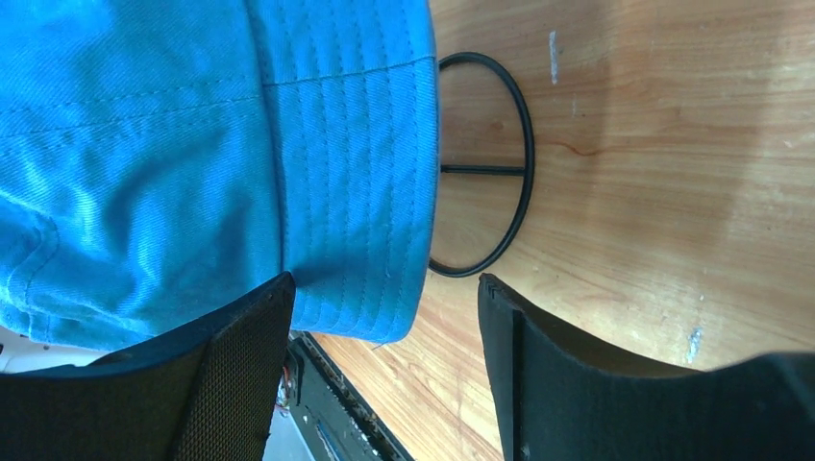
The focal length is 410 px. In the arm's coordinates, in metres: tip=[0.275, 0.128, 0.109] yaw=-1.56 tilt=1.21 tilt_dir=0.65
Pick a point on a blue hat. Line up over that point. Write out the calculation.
Blue hat: pixel (219, 124)
Going straight down, the gripper lands at: (387, 282)
Error right in the image ≈ 0.007 m (as if seen from straight overhead; perspective puts the point's pixel left of the landing spot)
Error up in the image ≈ 0.049 m
Image right, in the arm's axes = (cos(yaw), sin(yaw)) = (cos(-1.56), sin(-1.56)) = (0.011, -1.000)
Image up, in the arm's axes = (-sin(yaw), cos(yaw)) = (1.000, 0.011)
Move = error right × image right + error up × image up = 0.007 × (0.011, -1.000) + 0.049 × (1.000, 0.011) = (0.049, -0.006) m
Goal = tip + move = (0.275, 0.128) + (0.049, -0.006) = (0.324, 0.122) m
Length of the move = √(0.049² + (-0.006)²) = 0.049 m
Lined up before moving (within 0.02 m)? 0.049 ≥ 0.02, so no
